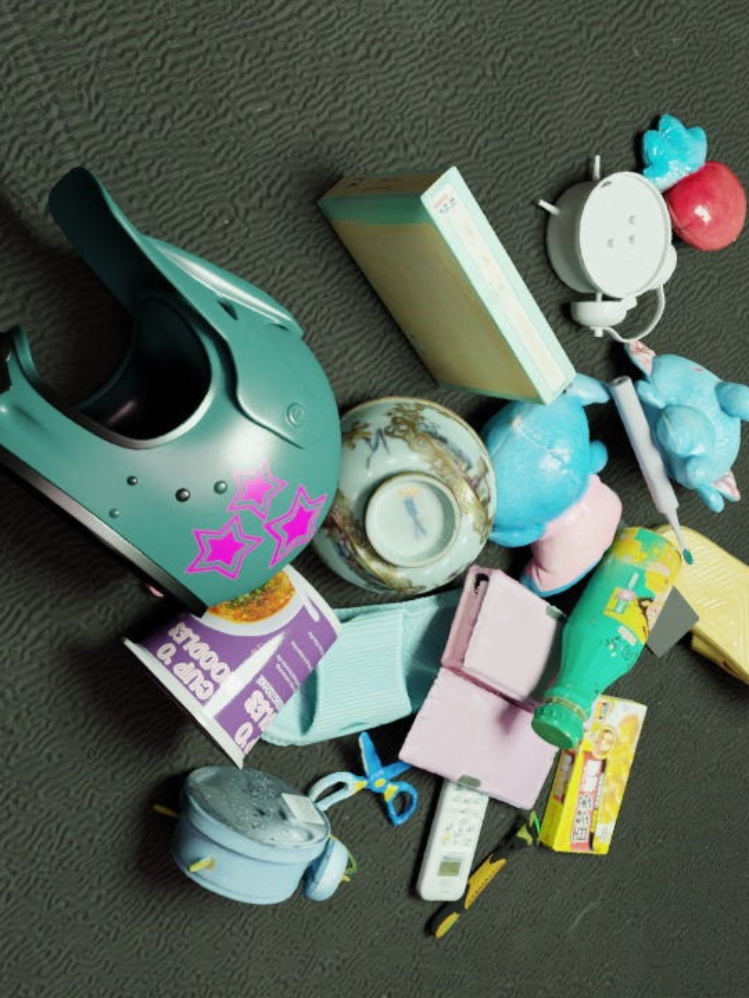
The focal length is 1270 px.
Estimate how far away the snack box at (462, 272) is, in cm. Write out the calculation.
Edges: (379, 175), (531, 402)
Physical size: about 20.7 cm
Size in pixels = sqrt((531 - 379)^2 + (402 - 175)^2) = 273 px
Depth = focal length * physical size / size in pixels = 1270 * 20.7 / 273 = 96.3 cm
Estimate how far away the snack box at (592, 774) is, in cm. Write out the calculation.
Edges: (613, 697), (570, 852)
Physical size: about 15.6 cm
Size in pixels = sqrt((613 - 570)^2 + (852 - 697)^2) = 161 px
Depth = focal length * physical size / size in pixels = 1270 * 15.6 / 161 = 123.1 cm
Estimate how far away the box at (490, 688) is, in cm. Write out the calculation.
Edges: (533, 592), (461, 783)
Physical size: about 17.8 cm
Size in pixels = sqrt((533 - 461)^2 + (783 - 592)^2) = 204 px
Depth = focal length * physical size / size in pixels = 1270 * 17.8 / 204 = 110.8 cm
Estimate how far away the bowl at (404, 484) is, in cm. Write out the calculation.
Edges: (400, 396), (400, 595)
Physical size: about 15.3 cm
Size in pixels = 595 - 396 = 199 px
Depth = focal length * physical size / size in pixels = 1270 * 15.3 / 199 = 97.6 cm
